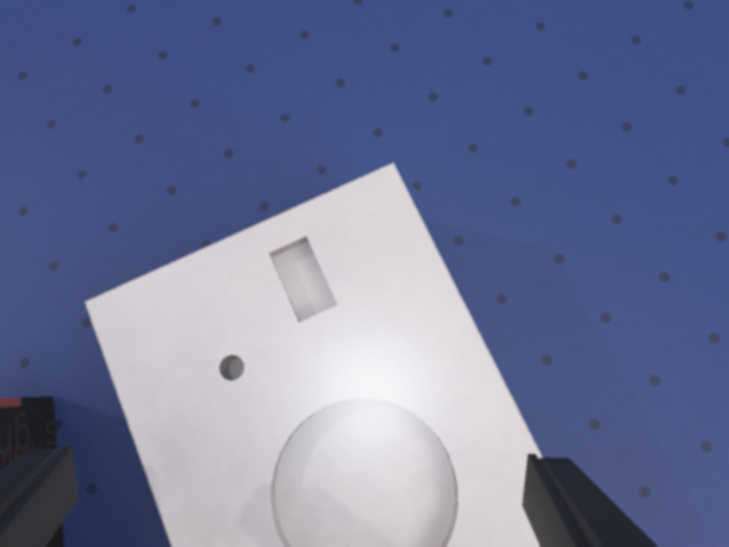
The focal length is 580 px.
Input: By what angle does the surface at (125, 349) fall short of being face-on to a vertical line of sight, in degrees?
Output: 0
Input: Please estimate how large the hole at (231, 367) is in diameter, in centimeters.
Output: 0.5
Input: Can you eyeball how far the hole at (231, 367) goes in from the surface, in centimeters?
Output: 0.8
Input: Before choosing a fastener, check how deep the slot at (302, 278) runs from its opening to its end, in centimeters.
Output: 0.5
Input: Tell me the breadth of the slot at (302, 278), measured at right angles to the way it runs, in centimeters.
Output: 0.9
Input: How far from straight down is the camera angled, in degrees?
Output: 11
